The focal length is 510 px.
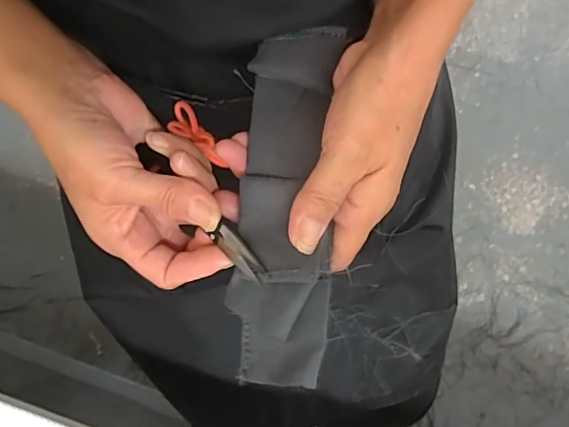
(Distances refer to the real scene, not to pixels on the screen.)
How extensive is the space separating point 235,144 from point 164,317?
239 mm

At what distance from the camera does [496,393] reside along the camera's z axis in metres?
1.085

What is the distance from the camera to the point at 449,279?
1.562 ft

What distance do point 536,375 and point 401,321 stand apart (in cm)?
75.8

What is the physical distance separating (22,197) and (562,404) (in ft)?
4.179

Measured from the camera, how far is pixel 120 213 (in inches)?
9.98

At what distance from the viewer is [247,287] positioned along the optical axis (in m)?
0.258

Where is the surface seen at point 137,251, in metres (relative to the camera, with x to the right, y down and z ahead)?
(-0.076, 0.020, 0.264)

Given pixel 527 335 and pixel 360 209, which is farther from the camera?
pixel 527 335

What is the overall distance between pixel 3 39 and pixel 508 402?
1167 millimetres

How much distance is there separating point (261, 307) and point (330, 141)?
0.090 meters

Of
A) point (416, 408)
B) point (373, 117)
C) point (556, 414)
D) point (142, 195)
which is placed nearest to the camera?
point (373, 117)

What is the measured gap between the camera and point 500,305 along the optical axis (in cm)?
110.5

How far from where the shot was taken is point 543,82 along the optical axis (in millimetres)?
1253

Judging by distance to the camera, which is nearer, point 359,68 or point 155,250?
point 359,68

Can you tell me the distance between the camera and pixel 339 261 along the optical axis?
0.819 feet

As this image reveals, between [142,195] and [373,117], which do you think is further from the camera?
[142,195]

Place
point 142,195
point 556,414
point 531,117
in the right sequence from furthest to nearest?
point 531,117 → point 556,414 → point 142,195

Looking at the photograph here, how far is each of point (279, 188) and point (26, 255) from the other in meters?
1.058

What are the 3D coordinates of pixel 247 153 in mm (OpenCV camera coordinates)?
(-19, -31, 262)

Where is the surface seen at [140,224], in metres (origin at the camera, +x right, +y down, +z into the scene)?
(-0.075, 0.006, 0.265)

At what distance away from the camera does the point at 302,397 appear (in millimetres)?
466

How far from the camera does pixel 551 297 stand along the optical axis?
3.616 feet
